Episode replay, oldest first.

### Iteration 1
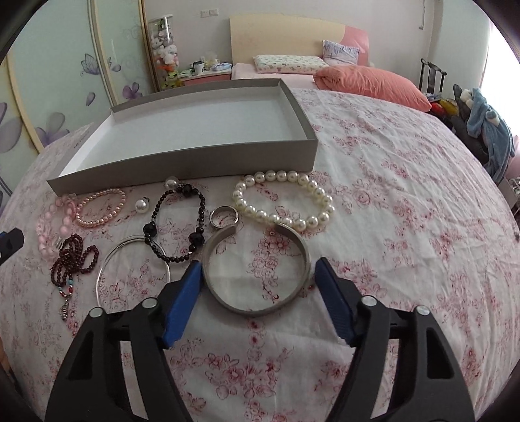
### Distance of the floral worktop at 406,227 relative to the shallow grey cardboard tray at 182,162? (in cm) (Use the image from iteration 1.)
Approximately 20.0 cm


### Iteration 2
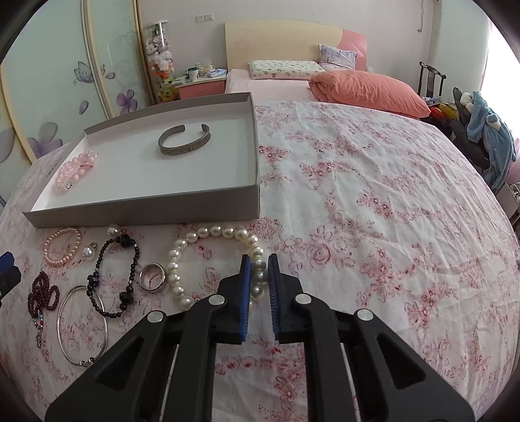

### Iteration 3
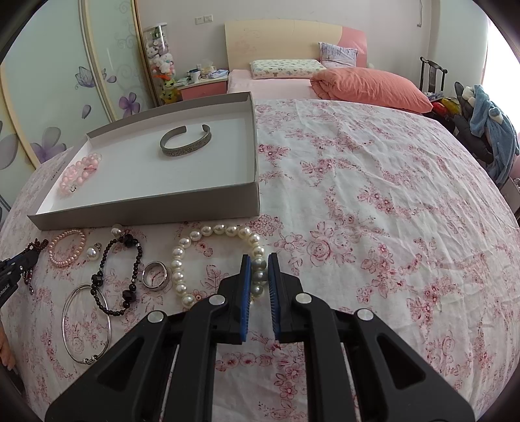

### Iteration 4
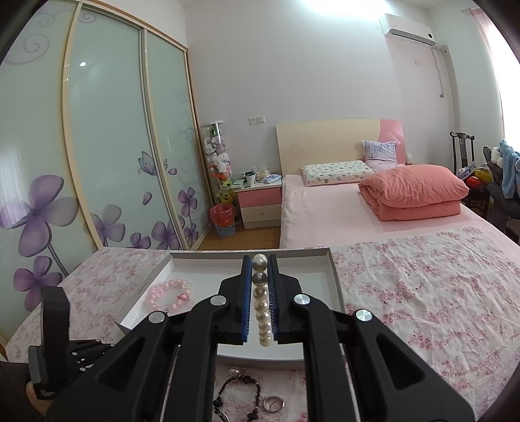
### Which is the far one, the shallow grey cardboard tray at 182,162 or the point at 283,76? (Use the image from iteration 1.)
The point at 283,76


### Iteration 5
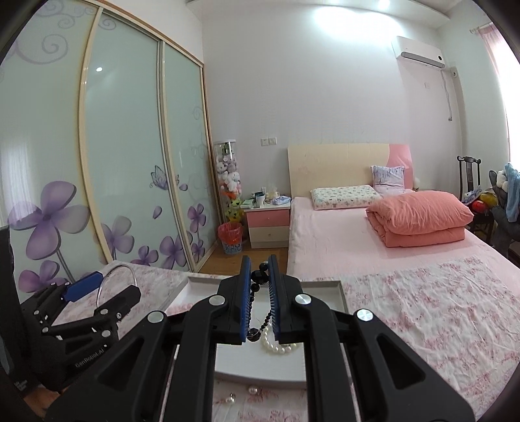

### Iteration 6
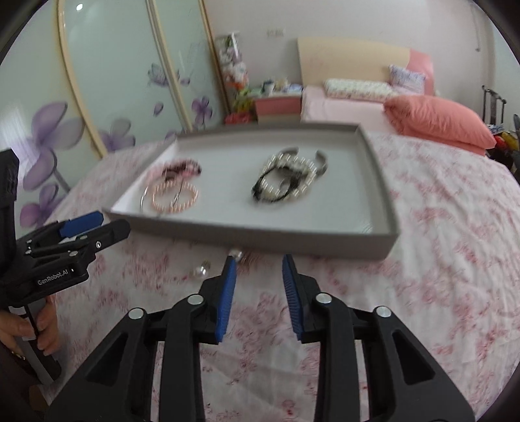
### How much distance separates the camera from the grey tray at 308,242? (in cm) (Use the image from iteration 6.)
Approximately 13.9 cm

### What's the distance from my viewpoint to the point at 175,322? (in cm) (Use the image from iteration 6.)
Approximately 6.0 cm

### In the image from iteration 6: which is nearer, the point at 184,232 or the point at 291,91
The point at 184,232

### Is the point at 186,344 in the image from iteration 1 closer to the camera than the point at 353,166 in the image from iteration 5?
Yes

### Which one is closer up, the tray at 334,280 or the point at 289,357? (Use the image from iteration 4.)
The point at 289,357

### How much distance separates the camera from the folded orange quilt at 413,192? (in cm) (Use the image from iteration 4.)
Approximately 87.2 cm

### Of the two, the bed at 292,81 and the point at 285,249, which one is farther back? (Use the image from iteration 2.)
The bed at 292,81

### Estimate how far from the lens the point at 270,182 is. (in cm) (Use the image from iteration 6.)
Approximately 23.3 cm

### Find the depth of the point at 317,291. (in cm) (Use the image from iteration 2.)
Approximately 11.6 cm

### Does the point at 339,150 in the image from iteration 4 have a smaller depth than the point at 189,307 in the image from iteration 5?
No

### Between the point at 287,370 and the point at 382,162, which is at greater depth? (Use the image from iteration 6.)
The point at 382,162

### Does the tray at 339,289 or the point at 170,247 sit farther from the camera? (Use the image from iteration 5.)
The point at 170,247

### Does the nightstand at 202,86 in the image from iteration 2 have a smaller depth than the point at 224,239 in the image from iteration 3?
No

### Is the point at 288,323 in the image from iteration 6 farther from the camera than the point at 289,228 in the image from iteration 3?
No

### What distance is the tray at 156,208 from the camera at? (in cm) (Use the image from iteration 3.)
Approximately 13.5 cm

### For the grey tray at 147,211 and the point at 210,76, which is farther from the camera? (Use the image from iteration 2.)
The point at 210,76

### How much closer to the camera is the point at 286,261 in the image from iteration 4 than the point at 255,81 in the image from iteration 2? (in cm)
100.5 cm

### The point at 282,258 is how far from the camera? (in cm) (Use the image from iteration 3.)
Approximately 13.1 cm

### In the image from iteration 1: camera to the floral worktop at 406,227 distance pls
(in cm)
Approximately 13.8 cm

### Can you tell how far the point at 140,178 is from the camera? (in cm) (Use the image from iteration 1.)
Approximately 16.4 cm

